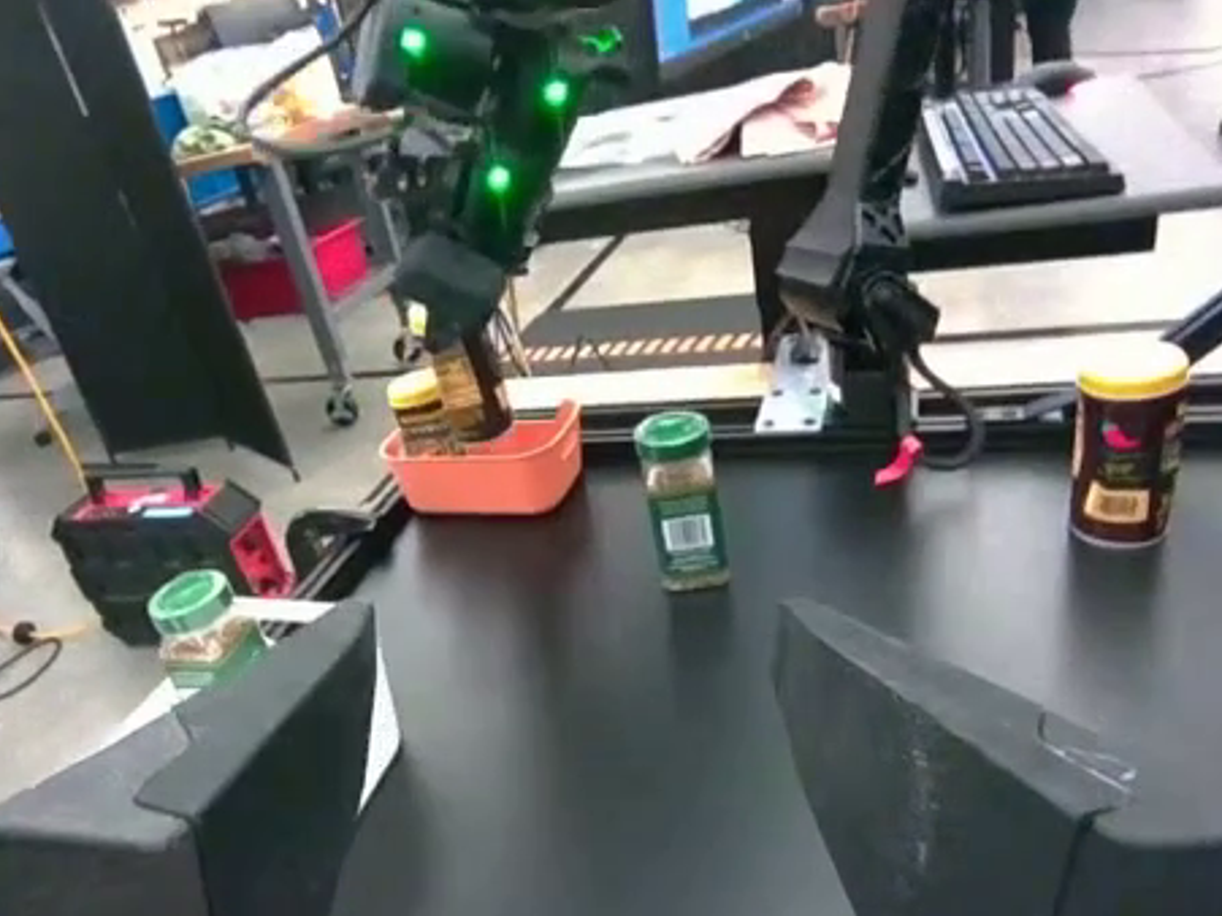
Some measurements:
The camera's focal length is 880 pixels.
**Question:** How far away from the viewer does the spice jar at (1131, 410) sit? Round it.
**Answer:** 46 cm

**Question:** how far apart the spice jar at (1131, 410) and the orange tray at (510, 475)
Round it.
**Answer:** 39 cm

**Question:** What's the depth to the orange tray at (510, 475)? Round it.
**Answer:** 66 cm

